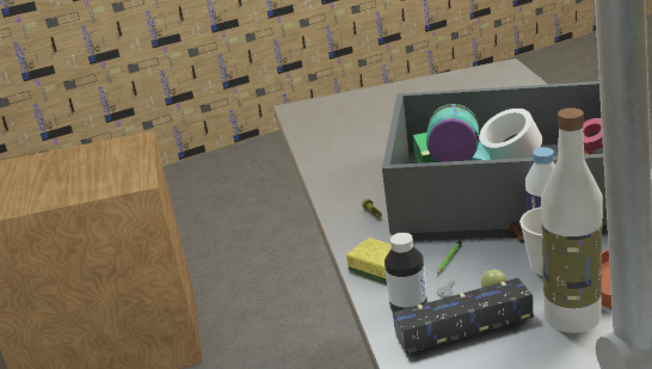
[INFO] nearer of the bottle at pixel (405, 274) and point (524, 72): The bottle at pixel (405, 274)
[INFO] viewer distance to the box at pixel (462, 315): 1.2 metres
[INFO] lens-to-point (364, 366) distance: 2.5 metres
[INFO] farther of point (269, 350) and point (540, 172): Point (269, 350)
